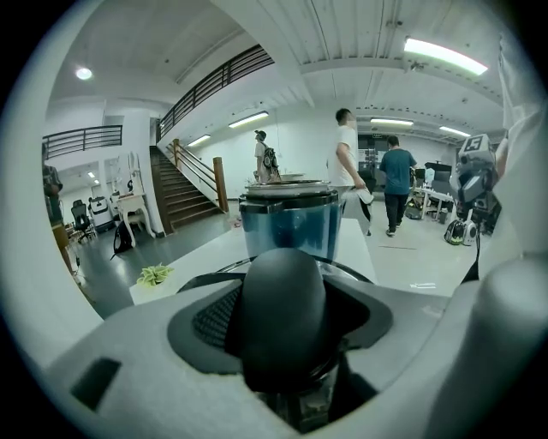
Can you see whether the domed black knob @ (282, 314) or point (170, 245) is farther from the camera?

Out of the domed black knob @ (282, 314) and point (170, 245), the one further from the camera is point (170, 245).

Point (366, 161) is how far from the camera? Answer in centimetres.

The image puts point (366, 161) at a depth of 442 centimeters.

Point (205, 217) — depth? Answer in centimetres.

The image puts point (205, 217) at a depth of 266 centimeters.

